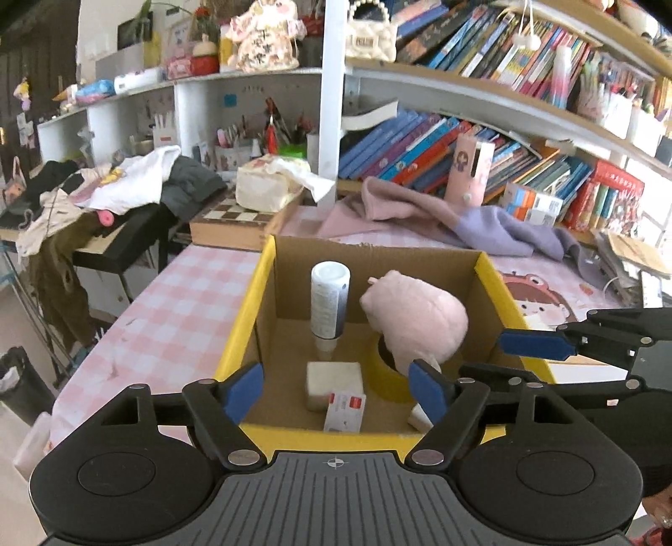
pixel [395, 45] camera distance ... 0.493 m
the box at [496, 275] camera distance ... 0.285 m
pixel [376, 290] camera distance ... 0.293 m
